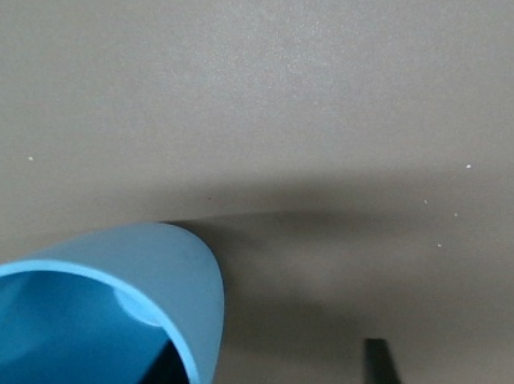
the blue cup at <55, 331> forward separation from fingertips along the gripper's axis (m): 0.02
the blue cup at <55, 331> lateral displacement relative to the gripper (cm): left 9
